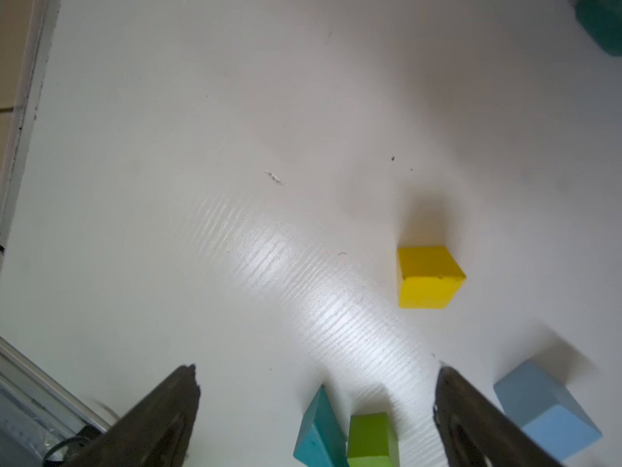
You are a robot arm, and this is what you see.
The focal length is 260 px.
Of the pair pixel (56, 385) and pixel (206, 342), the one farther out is pixel (56, 385).
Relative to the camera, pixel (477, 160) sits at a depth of 5 inches.
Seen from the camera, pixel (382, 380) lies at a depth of 8 inches.
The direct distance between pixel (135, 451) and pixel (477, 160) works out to 7 inches.
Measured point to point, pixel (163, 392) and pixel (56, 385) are 13 inches apart.
